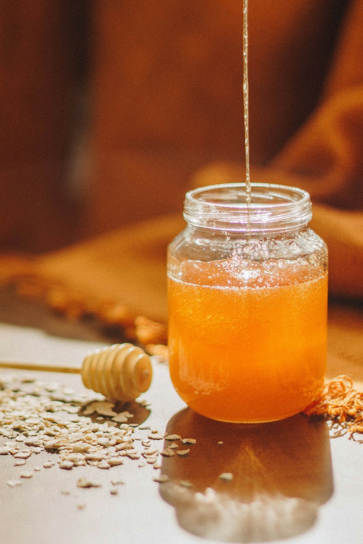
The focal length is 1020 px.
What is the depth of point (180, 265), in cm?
48.4
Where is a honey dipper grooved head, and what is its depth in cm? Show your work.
Pixel: (118, 371)
Endpoints: (81, 371), (152, 371)
Span in the image = 152 - 81 = 71 px
Actual span ≈ 3.4 cm
Distance = focal length × actual span / span in the image = 1020 × 3.4 / 71 = 48.8 cm
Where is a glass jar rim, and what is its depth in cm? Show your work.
Pixel: (252, 215)
Endpoints: (184, 207), (310, 208)
Span in the image = √((310 - 184)² + (208 - 207)²) = 126 px
Actual span ≈ 5.9 cm
Distance = focal length × actual span / span in the image = 1020 × 5.9 / 126 = 47.8 cm
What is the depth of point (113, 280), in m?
0.656
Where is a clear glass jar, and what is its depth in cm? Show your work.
Pixel: (247, 304)
Endpoints: (244, 185), (247, 421)
Span in the image = √((247 - 244)² + (421 - 185)²) = 236 px
Actual span ≈ 10.9 cm
Distance = focal length × actual span / span in the image = 1020 × 10.9 / 236 = 47.1 cm
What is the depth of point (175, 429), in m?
0.483
